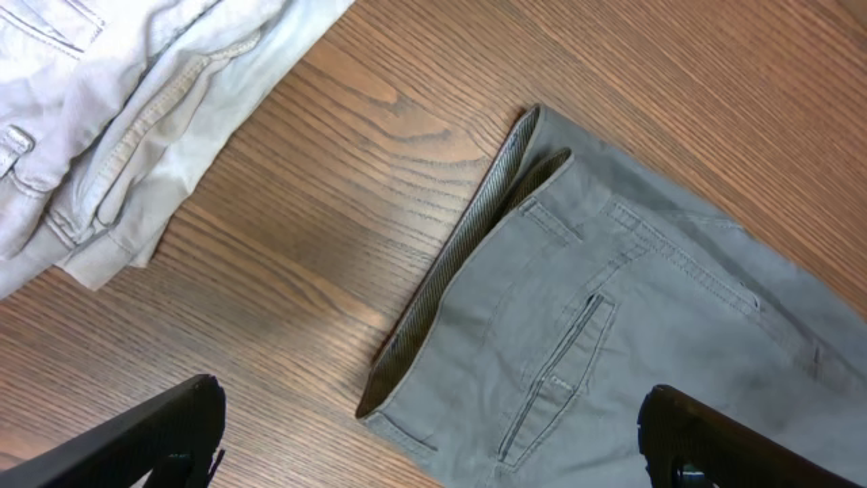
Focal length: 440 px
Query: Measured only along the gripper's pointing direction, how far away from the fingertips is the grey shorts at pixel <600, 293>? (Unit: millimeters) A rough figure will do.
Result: 196 millimeters in the pointing direction.
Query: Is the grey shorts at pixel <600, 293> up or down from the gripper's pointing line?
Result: Move down.
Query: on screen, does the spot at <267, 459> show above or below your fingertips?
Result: In the image, the spot at <267, 459> is below the fingertips.
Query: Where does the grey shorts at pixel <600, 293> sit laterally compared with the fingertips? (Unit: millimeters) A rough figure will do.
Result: Maybe 118 millimeters to the right.
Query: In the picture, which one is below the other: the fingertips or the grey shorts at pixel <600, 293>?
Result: In the picture, the fingertips are below the grey shorts at pixel <600, 293>.
